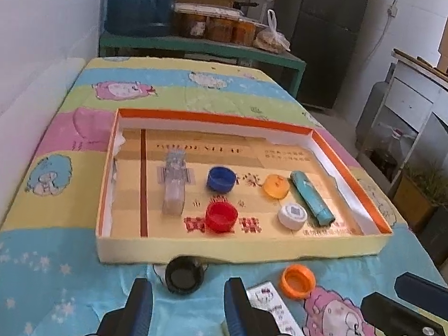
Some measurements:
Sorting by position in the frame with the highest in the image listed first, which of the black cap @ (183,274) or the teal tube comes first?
the teal tube
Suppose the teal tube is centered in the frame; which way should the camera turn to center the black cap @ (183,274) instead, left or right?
left
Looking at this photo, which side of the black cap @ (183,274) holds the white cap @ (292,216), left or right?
right
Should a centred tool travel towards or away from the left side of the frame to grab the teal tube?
away from
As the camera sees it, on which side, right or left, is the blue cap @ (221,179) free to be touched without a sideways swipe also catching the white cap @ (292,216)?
left
